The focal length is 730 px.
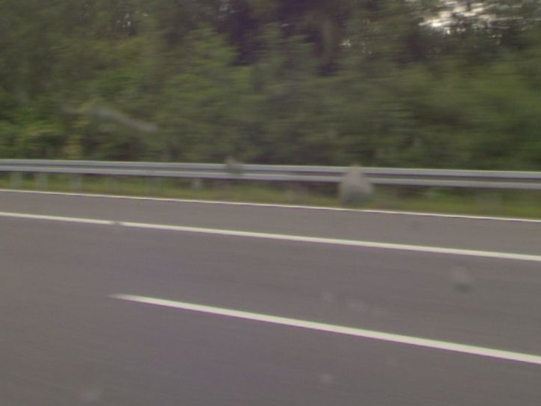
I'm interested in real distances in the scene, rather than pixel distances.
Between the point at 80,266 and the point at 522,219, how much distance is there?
7719 millimetres

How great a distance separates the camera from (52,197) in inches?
641

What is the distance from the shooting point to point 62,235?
10.5 metres

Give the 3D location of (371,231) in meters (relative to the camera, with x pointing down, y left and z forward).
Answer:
(0.40, -1.46, 10.77)

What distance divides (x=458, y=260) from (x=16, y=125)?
18.4 m

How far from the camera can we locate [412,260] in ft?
27.9

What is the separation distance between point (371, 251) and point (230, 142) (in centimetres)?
1046

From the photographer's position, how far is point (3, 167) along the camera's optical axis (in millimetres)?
20502

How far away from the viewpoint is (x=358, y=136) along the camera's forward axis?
17018 millimetres

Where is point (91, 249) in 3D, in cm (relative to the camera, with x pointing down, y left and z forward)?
(55, 223, 918)

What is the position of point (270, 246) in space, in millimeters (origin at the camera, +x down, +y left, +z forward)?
(524, 3, 9391)

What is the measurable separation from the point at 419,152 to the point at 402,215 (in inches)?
141

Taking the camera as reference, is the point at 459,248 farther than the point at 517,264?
Yes

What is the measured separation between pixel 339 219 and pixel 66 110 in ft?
42.0

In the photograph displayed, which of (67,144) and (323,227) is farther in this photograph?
(67,144)

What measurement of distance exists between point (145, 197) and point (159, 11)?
15.7 metres

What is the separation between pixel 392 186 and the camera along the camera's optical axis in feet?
54.4

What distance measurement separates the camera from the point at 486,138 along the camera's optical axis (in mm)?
15927

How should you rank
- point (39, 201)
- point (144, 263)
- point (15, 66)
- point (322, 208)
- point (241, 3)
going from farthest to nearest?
point (241, 3)
point (15, 66)
point (39, 201)
point (322, 208)
point (144, 263)

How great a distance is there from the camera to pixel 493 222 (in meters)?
12.1

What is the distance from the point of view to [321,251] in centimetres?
914

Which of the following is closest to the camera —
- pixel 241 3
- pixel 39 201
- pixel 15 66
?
pixel 39 201

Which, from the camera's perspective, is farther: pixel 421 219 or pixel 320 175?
pixel 320 175
